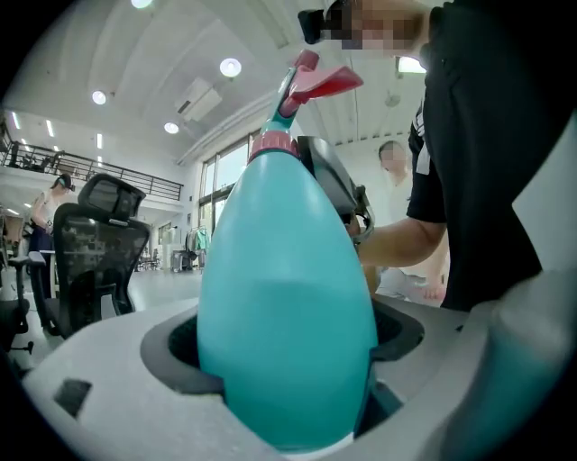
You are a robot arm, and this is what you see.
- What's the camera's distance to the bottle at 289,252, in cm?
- ~5.9 centimeters
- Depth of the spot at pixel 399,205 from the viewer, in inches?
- ~77.3 inches
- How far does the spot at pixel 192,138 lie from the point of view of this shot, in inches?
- ~154.6 inches
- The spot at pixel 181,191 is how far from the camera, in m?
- ~4.590 meters
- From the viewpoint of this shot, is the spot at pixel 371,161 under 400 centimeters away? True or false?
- true
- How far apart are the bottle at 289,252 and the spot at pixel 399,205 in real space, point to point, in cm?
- ~274.3 centimeters
